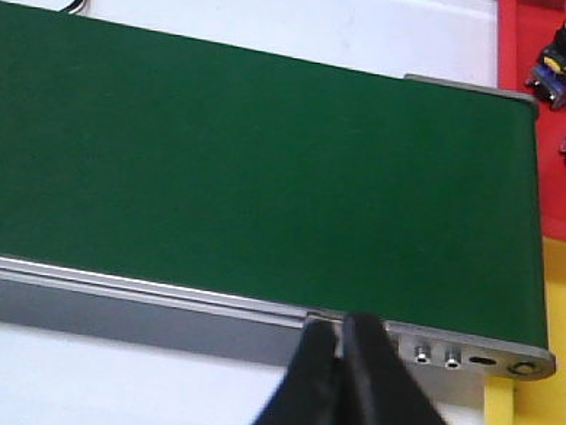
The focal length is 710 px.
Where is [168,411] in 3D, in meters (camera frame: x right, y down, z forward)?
(-0.055, 0.095, 0.358)

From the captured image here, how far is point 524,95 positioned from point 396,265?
5.43 inches

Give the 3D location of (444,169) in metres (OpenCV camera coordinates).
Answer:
(0.083, -0.022, 0.364)

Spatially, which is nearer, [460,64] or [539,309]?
[539,309]

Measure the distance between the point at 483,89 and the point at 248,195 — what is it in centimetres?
15.1

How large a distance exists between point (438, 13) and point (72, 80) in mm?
286

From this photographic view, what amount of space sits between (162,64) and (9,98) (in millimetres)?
76

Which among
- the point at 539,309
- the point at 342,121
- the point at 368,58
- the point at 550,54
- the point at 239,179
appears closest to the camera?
the point at 539,309

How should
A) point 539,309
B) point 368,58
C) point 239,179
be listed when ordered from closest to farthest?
point 539,309
point 239,179
point 368,58

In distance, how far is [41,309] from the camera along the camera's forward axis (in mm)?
353

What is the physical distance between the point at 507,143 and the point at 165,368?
212mm

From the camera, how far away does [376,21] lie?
520 mm

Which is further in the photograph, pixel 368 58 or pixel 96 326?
pixel 368 58

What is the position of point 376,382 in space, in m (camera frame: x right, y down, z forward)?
(0.012, 0.021, 0.091)

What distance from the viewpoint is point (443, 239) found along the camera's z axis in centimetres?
34.1

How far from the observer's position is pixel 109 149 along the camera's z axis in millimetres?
353

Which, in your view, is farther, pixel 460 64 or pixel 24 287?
pixel 460 64

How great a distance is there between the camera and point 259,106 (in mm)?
375

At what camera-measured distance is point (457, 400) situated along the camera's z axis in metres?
0.365

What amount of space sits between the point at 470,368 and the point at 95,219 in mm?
183

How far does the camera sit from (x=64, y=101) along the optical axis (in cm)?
36.6

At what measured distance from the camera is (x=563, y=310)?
398mm

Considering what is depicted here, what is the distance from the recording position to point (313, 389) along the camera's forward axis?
0.090 metres
